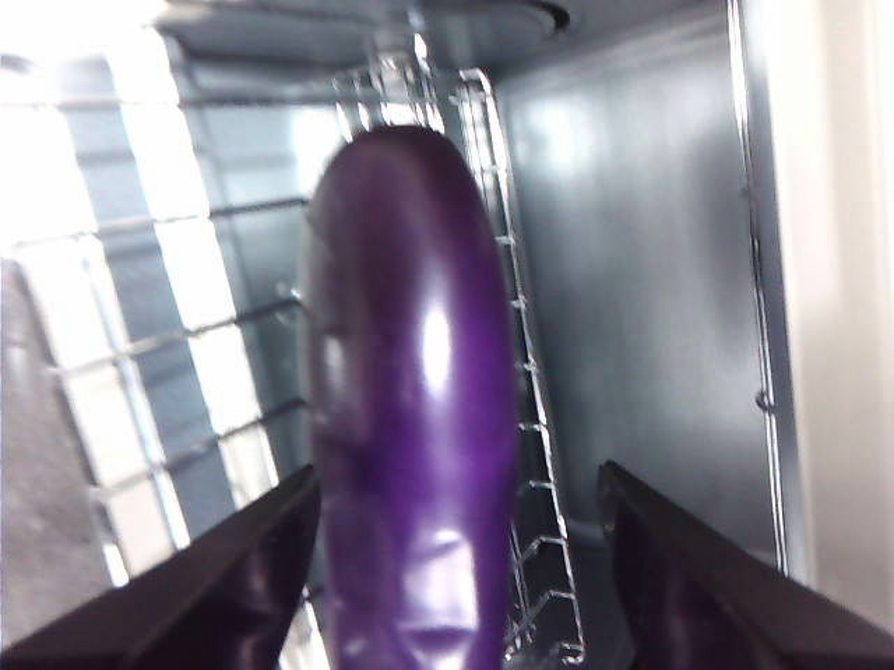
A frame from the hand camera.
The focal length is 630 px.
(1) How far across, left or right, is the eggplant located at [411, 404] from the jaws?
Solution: Left by 0.9 centimetres.
